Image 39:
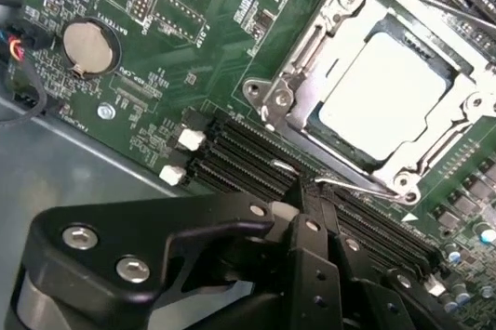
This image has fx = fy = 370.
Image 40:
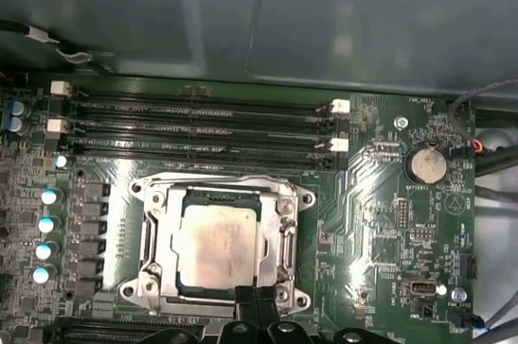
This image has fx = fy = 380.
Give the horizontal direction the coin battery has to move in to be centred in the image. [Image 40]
left
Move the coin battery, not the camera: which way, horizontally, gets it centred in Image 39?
right
